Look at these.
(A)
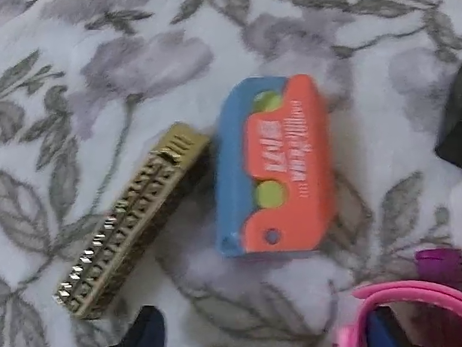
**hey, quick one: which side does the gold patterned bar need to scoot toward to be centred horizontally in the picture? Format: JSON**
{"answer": "right"}

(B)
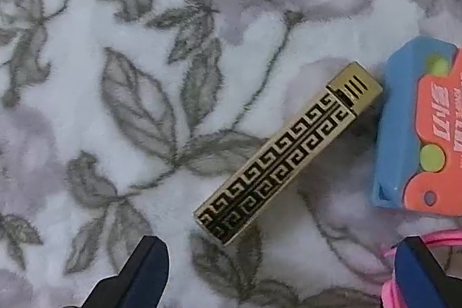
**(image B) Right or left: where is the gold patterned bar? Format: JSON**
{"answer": "right"}

